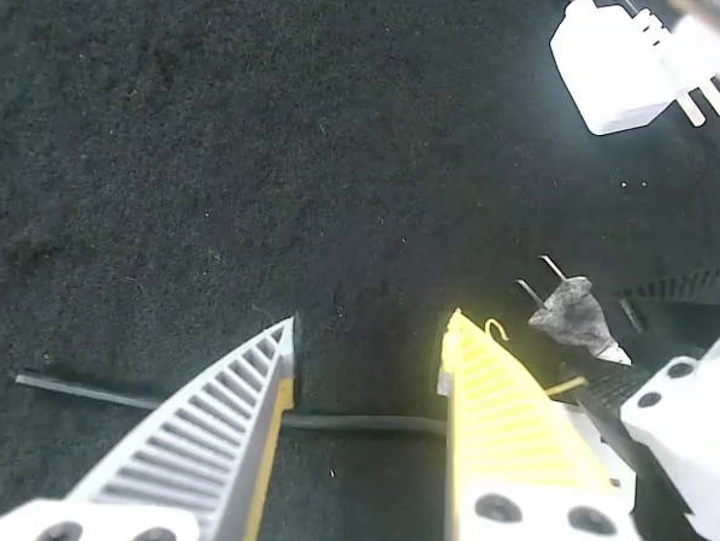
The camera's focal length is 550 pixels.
**Question:** Find the distance between the spot at 468,110 and the spot at 163,129. (Unit: cm)
**Answer:** ~11.7 cm

**Question:** Give me the range from the camera to the spot at 271,395. (Unit: cm)
**Answer:** ~10.3 cm

**Question:** distance from camera to the spot at 419,295? (Unit: cm)
**Answer:** ~19.2 cm

**Question:** Say how far the spot at 419,295 is from the spot at 155,16. (Unit: cm)
**Answer:** ~14.5 cm

**Question:** Based on this photo, what's the distance between the spot at 377,100 and the spot at 305,1? (Unit: cm)
**Answer:** ~5.2 cm

**Question:** Estimate the camera's range to the spot at 468,110. (Unit: cm)
**Answer:** ~21.7 cm

**Question:** 10 cm — is the spot at 155,16 closer than that to the camera? (Y/N)
**Answer:** N

